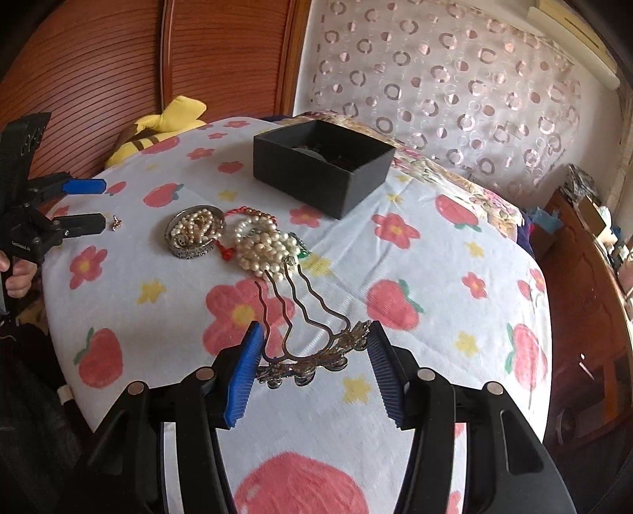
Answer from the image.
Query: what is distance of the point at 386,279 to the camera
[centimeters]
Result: 20.6
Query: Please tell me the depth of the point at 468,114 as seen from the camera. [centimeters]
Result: 131.6
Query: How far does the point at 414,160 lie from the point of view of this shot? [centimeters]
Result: 111.4
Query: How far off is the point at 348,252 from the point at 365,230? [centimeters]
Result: 4.1
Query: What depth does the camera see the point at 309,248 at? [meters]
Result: 0.217
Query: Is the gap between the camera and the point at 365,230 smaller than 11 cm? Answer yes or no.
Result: No.
